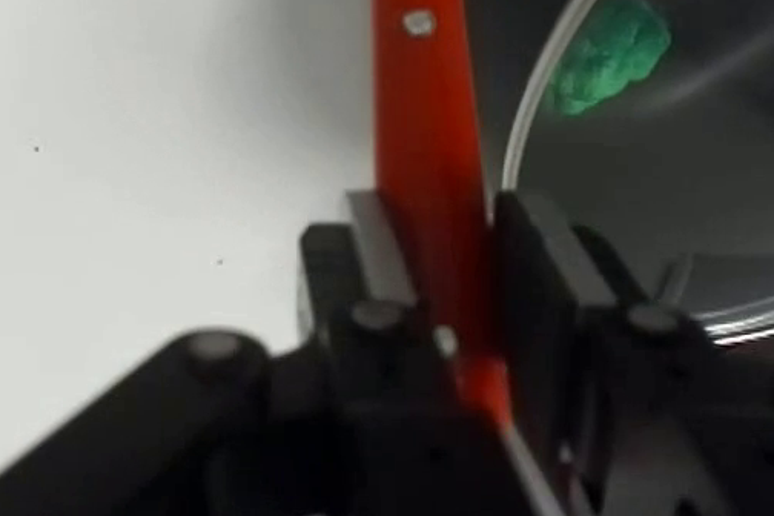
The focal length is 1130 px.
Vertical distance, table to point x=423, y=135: 180 millimetres
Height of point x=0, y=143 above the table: 0 millimetres
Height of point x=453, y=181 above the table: 187 millimetres
